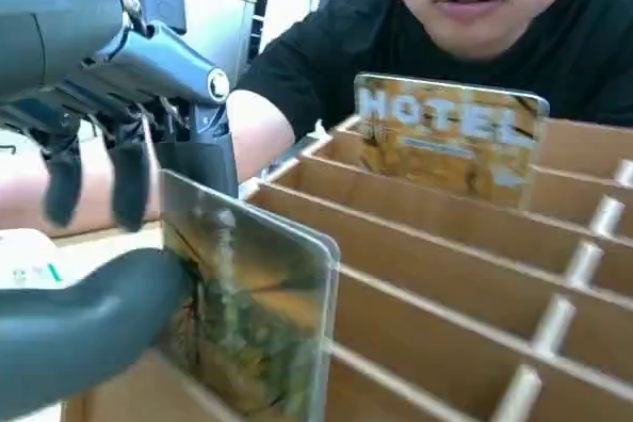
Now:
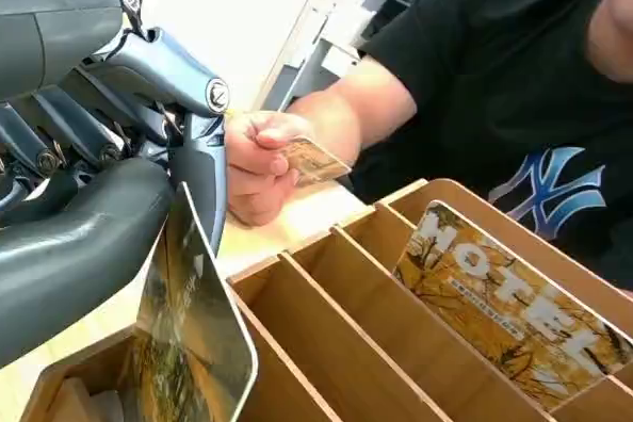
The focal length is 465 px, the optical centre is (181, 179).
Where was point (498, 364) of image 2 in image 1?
[468, 193]
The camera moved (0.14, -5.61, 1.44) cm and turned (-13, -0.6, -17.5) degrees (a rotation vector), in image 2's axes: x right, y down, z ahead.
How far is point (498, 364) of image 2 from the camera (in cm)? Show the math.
Same point in image 1: (468, 193)
Lens distortion: small
With the camera's turn undone = (468, 193) rotated by (13, 0.6, 17.5) degrees = (472, 176)
Parallax in y = 176 − 364 = -188 px
Pixels from centre = 176 − 179 = -3 px
Depth = (focal length × move down − pixels from centre × move ahead) / parallax = (465 × (-5.61) − (-3) × 1.44) / (-188) = (-2608.65 − (-4.32)) / (-188) = -2604.33 / (-188) = 13.9 cm
